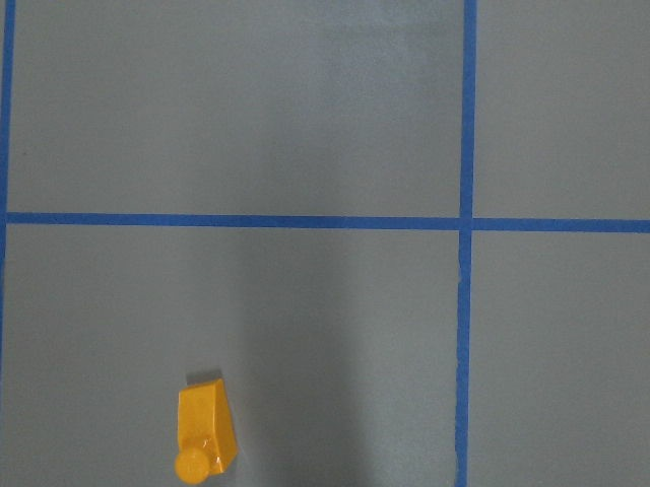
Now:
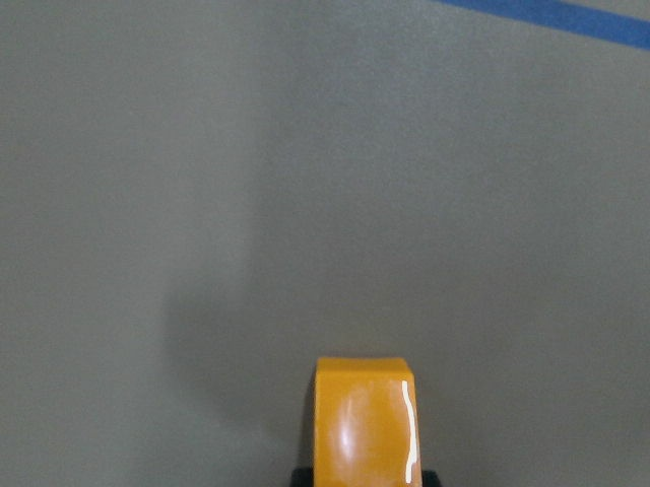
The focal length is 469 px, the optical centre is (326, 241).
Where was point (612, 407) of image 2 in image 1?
[301, 382]
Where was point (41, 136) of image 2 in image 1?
[44, 314]
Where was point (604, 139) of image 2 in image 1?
[272, 267]
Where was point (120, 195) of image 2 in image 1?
[80, 332]
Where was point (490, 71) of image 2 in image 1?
[219, 249]
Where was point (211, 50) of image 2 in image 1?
[104, 264]
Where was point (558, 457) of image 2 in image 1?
[283, 409]
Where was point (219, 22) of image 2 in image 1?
[105, 252]
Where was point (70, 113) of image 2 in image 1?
[54, 302]
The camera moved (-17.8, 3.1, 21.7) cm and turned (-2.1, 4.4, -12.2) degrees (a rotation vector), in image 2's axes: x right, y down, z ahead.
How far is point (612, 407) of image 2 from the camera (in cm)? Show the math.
Same point in image 1: (301, 382)
Lens distortion: small
Corrected for the turn = (301, 382) rotated by (2.1, -4.4, 12.2) degrees = (238, 353)
Disparity in x = 238 - 612 = -374 px
Pixels from centre = 238 - 326 = -88 px
Depth = (focal length · move right - pixels from centre · move ahead) / disparity = (469 · (-17.8) - (-88) · 21.7) / (-374) = (-8348.2 - (-1909.6)) / (-374) = -6438.6 / (-374) = 17.2 cm
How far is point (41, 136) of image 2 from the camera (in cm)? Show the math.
Same point in image 1: (44, 314)
Lens distortion: small
Corrected for the turn = (44, 314) rotated by (2.1, -4.4, 12.2) degrees = (-14, 232)
Disparity in y = 232 - 136 = 96 px
Pixels from centre = 232 - 241 = -9 px
Depth = (focal length · move down - pixels from centre · move ahead) / disparity = (469 · 3.1 - (-9) · 21.7) / 96 = (1453.9 - (-195.3)) / 96 = 1649.2 / 96 = 17.2 cm
